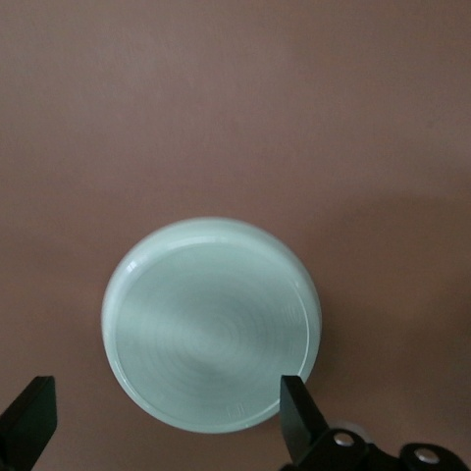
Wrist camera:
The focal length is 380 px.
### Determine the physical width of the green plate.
roughly 169 mm

